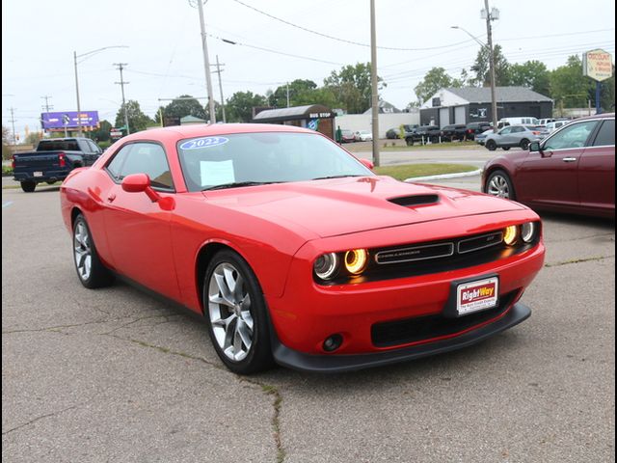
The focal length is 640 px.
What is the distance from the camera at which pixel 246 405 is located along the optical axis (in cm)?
318

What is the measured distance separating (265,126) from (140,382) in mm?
2272

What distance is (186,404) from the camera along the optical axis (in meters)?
3.22

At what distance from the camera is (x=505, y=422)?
9.41 feet

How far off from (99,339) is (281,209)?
1.77 m

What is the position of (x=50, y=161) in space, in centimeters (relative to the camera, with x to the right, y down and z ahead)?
(-820, -222, 2020)

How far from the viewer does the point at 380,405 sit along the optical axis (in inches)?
122

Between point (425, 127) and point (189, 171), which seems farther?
point (425, 127)

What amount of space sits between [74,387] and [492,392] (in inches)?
88.0

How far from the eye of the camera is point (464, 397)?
3133mm

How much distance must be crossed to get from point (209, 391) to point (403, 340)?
106 centimetres

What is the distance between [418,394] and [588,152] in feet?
18.6

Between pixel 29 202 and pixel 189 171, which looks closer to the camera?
pixel 189 171

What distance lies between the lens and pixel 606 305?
15.2 feet

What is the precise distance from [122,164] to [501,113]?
80230 mm

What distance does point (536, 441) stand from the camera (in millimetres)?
2680

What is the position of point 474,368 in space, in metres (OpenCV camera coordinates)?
(0.91, 0.75, 3.48)

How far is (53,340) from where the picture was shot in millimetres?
4375

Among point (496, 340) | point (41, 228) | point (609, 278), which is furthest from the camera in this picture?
point (41, 228)

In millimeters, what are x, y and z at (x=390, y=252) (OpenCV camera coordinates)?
(410, 103, 3164)

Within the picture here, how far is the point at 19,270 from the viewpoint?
6.86 m

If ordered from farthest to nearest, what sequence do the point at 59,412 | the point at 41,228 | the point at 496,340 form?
1. the point at 41,228
2. the point at 496,340
3. the point at 59,412
